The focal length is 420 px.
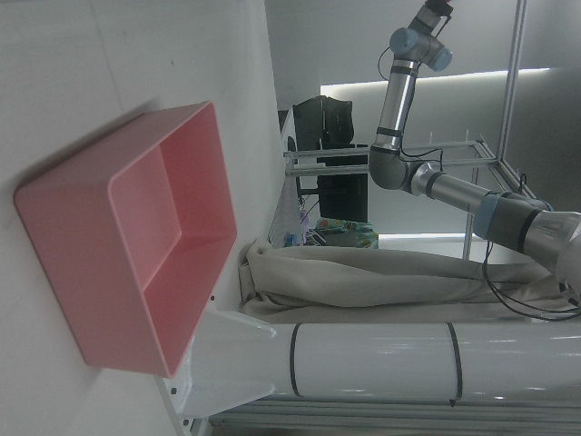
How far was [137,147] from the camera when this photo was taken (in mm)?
439

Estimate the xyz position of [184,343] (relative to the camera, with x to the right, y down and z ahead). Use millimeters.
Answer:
(-127, 149, 496)

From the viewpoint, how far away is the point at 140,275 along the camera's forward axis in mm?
588

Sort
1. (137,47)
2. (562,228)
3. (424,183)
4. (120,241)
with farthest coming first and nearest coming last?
(424,183) → (562,228) → (137,47) → (120,241)

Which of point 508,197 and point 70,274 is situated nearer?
point 70,274

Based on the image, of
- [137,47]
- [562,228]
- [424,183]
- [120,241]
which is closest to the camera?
[120,241]

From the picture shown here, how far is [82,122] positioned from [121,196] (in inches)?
4.29

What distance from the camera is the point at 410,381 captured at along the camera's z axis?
655 mm

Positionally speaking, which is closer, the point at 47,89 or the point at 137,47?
the point at 47,89

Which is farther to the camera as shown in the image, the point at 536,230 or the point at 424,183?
the point at 424,183

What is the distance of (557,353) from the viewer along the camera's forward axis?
63.2cm

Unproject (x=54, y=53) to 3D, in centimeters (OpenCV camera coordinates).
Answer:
(-25.1, -17.4, 44.2)

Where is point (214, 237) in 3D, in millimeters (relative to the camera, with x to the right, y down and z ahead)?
(-132, 34, 717)

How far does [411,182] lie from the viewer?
1197 millimetres

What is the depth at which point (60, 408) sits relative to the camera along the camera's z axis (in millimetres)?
415

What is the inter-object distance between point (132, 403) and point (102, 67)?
433mm

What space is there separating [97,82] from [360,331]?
53.4 cm

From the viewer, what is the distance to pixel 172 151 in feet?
2.160

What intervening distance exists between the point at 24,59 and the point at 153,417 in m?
0.490

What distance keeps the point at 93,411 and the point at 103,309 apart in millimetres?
141

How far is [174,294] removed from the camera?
23.29 inches

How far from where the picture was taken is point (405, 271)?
1.067m

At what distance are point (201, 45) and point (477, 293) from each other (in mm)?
826
